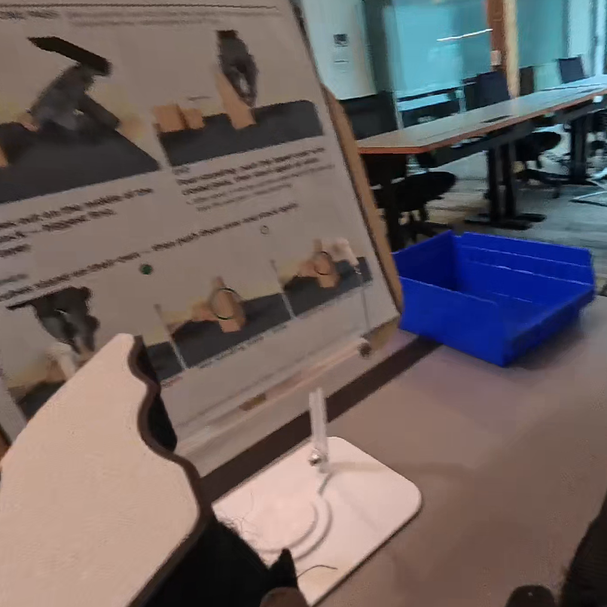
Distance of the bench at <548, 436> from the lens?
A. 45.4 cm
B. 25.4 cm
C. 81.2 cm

A

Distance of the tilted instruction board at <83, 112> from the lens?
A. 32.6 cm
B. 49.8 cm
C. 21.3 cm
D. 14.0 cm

A

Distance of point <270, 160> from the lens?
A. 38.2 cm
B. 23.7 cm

A

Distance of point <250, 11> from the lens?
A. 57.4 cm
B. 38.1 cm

B

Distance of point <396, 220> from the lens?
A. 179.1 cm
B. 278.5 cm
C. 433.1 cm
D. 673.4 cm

B

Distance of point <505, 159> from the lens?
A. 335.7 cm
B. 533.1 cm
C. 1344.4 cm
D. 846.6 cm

A

